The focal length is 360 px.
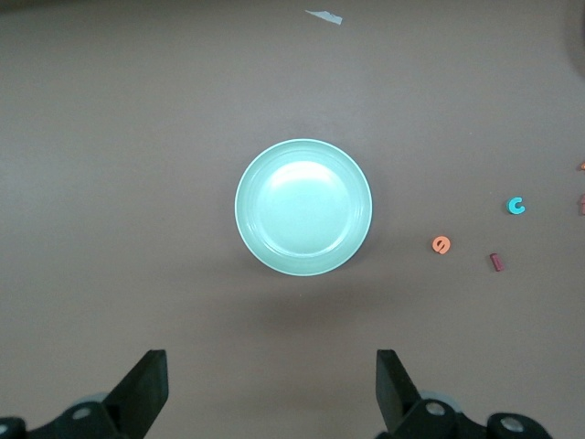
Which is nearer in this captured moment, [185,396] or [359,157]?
[359,157]

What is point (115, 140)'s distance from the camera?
0.533 metres

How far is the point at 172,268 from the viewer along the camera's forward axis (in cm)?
55.1

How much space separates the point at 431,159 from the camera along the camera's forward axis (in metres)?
0.519

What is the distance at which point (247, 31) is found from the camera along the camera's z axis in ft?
1.674

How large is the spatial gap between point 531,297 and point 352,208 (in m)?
0.308

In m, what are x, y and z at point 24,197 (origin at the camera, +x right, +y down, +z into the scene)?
(-0.424, -0.041, 0.548)

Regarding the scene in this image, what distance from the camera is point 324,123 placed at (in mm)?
520

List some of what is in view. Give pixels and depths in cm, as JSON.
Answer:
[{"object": "green plate", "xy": [304, 206], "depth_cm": 52.9}]

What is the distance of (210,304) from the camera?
0.555 meters

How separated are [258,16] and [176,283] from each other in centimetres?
41.5

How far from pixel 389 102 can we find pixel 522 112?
7.53 inches

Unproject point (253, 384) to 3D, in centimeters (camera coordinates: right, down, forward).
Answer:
(-6.7, 25.8, 56.6)

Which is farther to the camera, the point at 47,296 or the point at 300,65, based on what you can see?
the point at 47,296

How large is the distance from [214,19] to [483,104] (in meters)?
0.408

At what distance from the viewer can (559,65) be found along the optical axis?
0.498 m

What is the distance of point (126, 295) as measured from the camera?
55.9cm
